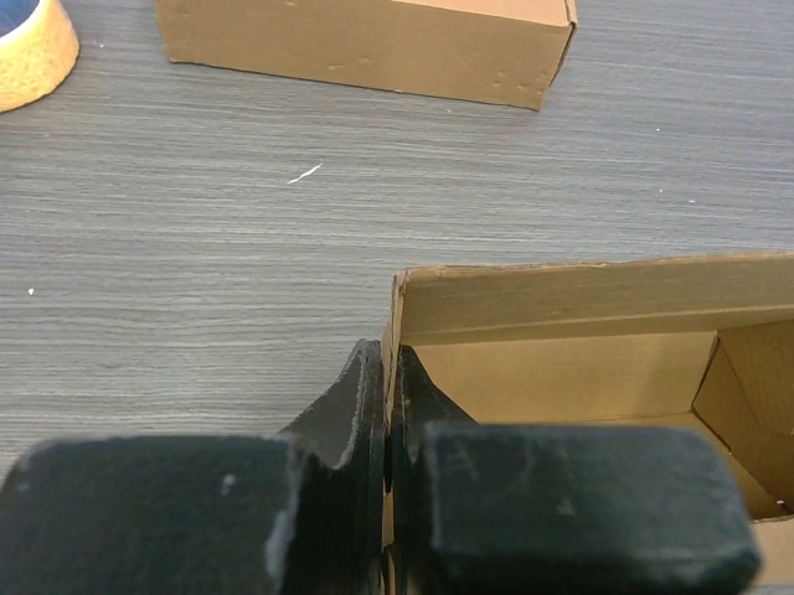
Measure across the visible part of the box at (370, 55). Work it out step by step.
True span ≈ 26.1 cm
Opposite edges: (168, 55), (565, 55)
Span in the image = 565 - 168 = 397 px
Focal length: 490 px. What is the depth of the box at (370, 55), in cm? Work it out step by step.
Depth = focal length × true span / span in the image = 490 × 26.1 / 397 = 32.2 cm
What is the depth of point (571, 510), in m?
0.031
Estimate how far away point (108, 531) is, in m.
0.030
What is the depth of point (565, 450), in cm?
3.3
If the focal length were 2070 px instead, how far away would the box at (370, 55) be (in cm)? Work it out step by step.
Depth = focal length × true span / span in the image = 2070 × 26.1 / 397 = 136.1 cm
